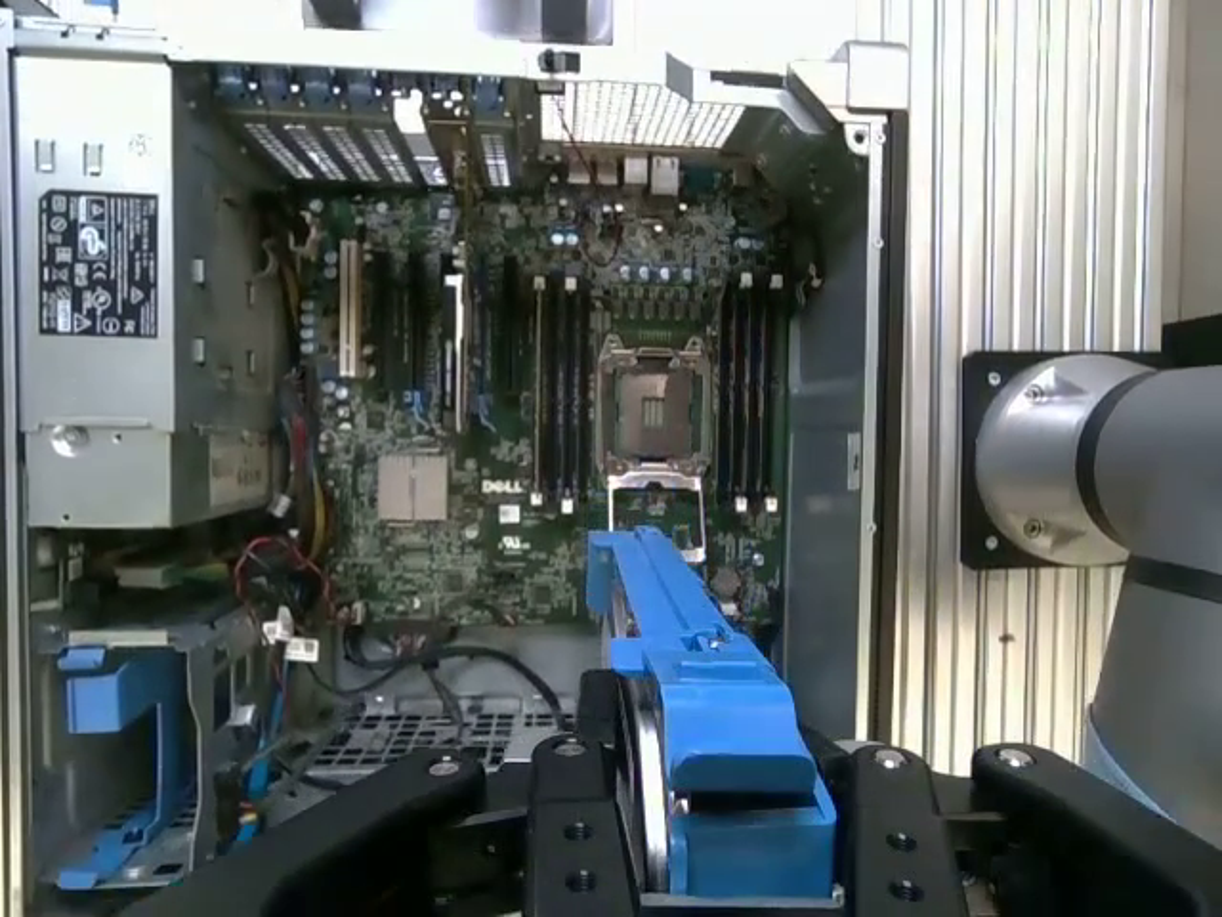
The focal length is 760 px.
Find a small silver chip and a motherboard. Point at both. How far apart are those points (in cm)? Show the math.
Small silver chip: pixel (413, 482), depth ≈ 49.2 cm
Motherboard: pixel (548, 367), depth ≈ 49.8 cm
Offset in the image plane ≈ 11.5 cm
Depth offset = 49.8 - 49.2 = 0.6 cm
Distance = sqrt(offset in the image plane^2 + depth offset^2) = sqrt(11.5^2 + 0.6^2) = 11.5 cm
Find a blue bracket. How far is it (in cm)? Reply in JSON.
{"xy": [732, 740], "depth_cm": 10.8}
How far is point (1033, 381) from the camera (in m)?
0.53
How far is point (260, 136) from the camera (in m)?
0.40
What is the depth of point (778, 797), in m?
0.10
